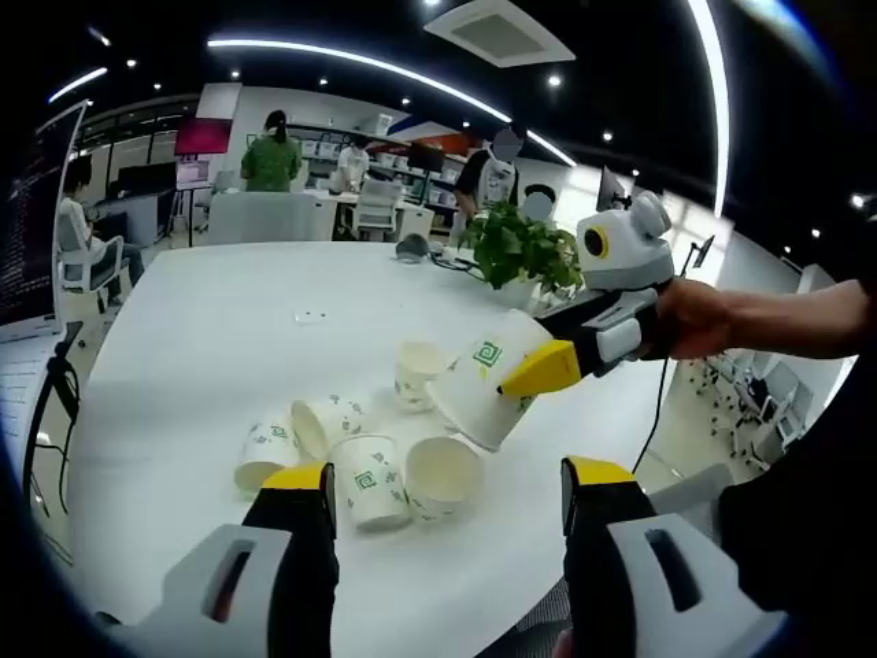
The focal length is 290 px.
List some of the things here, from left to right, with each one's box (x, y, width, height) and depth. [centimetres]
- white office chair: [207, 192, 111, 53]; 81.6 cm
- white office chair: [352, 180, 51, 54]; 282.9 cm
- black computer monitor: [408, 143, 36, 28]; 358.6 cm
- green potted plant: [460, 202, 122, 97]; 76.3 cm
- black computer monitor: [596, 167, 34, 45]; 184.8 cm

